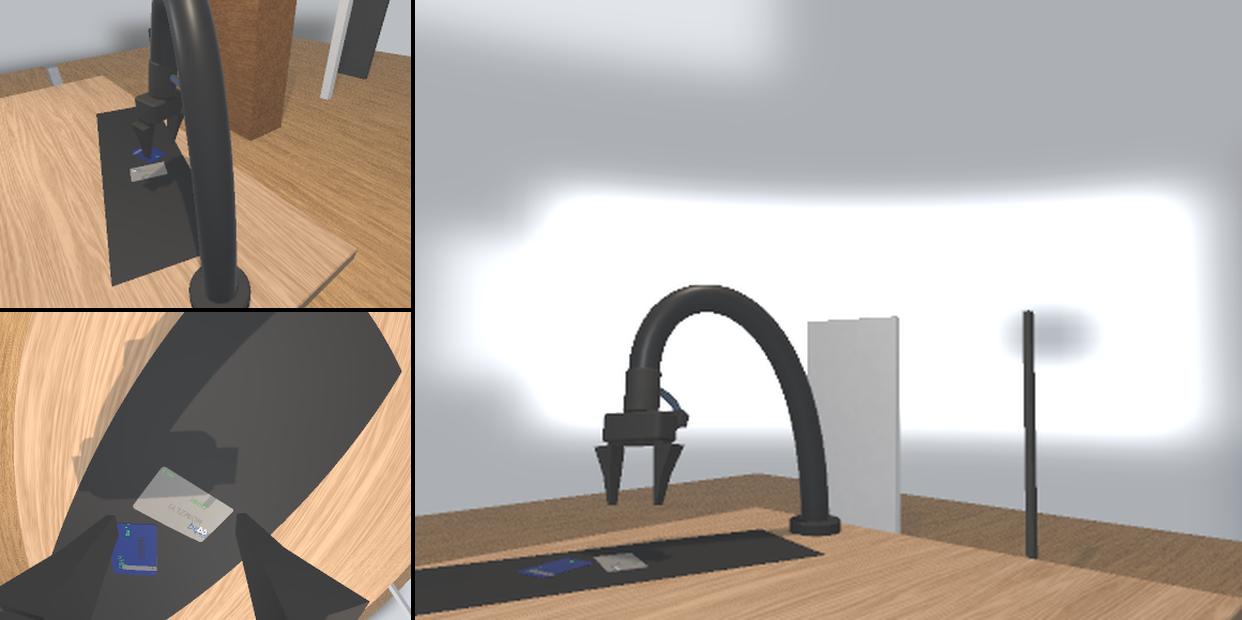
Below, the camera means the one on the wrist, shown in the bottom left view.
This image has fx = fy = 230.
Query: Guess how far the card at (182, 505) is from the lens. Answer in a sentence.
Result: The camera is separated from the card at (182, 505) by 217 mm.
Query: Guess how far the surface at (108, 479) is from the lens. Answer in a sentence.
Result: The camera is separated from the surface at (108, 479) by 194 mm.
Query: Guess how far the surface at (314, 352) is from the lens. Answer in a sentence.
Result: The camera is separated from the surface at (314, 352) by 168 mm.
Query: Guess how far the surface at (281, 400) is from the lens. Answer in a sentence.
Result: The camera is separated from the surface at (281, 400) by 184 mm.
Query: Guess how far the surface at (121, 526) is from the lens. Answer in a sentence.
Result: The camera is separated from the surface at (121, 526) by 218 mm.
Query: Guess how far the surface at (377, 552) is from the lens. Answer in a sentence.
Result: The camera is separated from the surface at (377, 552) by 339 mm.
